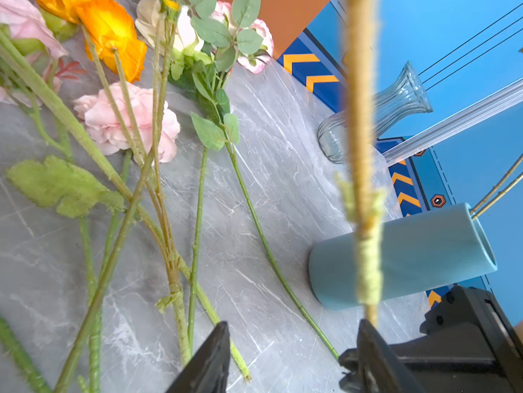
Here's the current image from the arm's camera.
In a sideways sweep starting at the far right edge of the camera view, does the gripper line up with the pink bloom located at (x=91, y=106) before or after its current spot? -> after
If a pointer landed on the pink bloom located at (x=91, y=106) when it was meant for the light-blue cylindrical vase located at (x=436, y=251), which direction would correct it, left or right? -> right
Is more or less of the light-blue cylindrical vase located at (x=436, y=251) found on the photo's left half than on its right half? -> less
